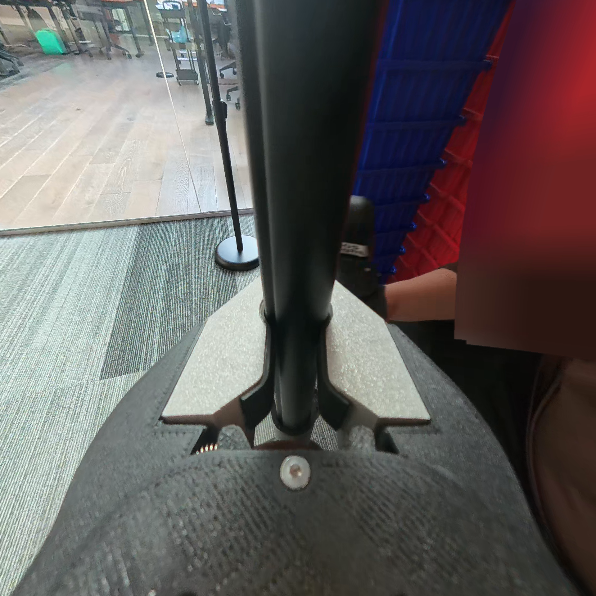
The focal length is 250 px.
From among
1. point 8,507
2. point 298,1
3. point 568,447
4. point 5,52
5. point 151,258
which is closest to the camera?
point 298,1

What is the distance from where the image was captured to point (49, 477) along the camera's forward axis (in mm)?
627

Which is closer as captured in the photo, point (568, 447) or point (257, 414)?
point (257, 414)

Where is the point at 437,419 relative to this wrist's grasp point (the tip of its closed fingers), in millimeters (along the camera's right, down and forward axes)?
(35, 46, -89)

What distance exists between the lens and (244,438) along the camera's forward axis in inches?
2.31

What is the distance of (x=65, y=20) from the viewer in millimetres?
3939

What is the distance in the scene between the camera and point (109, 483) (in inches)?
2.02

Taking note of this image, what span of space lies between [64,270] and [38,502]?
2.880 ft

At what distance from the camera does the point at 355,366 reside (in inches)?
3.04

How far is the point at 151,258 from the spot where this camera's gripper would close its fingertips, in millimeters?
1240

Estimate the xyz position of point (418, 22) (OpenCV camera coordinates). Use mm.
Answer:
(198, -452, 410)

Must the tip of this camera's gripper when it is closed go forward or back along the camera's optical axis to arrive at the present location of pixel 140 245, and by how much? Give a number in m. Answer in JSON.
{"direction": "forward", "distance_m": 1.072}

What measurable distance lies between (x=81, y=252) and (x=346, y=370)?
5.001ft

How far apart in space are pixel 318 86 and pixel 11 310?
4.633ft

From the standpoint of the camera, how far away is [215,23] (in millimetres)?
3140

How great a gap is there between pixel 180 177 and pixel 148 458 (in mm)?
1994

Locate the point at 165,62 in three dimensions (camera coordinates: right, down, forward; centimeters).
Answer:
(-204.0, -362.4, 384.4)

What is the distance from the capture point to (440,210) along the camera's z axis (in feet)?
2.472

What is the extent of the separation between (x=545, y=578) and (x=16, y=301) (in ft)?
4.797

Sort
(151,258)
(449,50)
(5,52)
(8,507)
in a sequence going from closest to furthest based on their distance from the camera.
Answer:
(449,50) → (8,507) → (151,258) → (5,52)

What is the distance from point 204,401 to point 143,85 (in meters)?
4.657

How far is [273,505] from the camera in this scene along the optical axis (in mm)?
45

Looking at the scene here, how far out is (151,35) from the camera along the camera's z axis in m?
4.122

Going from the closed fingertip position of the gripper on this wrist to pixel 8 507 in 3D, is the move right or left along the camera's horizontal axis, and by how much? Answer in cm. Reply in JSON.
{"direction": "left", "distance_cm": 68.0}

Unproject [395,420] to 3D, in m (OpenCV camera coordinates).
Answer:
(0.025, 0.031, 0.063)

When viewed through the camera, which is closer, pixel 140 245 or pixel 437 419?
pixel 437 419

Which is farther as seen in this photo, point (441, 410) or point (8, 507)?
point (8, 507)
